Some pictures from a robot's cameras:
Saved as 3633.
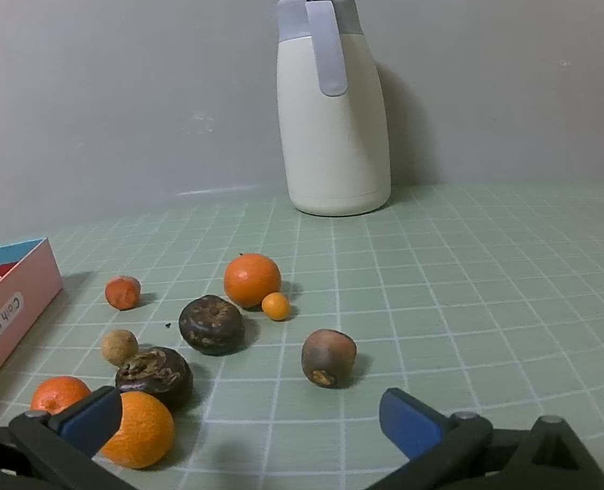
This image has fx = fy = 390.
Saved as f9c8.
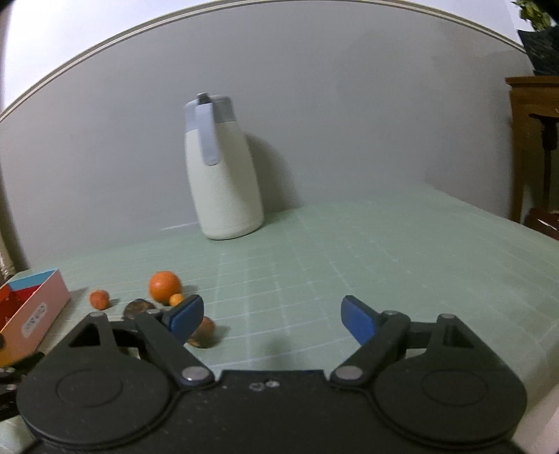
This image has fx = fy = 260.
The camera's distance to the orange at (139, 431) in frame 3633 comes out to 15.7 centimetres.
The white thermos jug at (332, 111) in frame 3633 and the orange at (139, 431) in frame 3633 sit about 36.5 centimetres from each other.
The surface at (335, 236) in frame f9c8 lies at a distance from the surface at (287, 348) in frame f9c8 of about 23.8 centimetres.
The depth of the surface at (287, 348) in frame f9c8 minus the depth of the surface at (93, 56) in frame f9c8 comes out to -22.5 centimetres.
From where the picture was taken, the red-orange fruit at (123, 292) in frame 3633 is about 30.9 centimetres away.
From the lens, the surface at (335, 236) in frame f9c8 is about 40.7 centimetres away.
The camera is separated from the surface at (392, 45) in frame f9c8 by 48.0 centimetres.
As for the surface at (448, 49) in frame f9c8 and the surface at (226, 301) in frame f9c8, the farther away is the surface at (448, 49) in frame f9c8.
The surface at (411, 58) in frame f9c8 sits 49.2 centimetres from the camera.
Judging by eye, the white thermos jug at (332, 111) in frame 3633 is 41.7 centimetres from the camera.
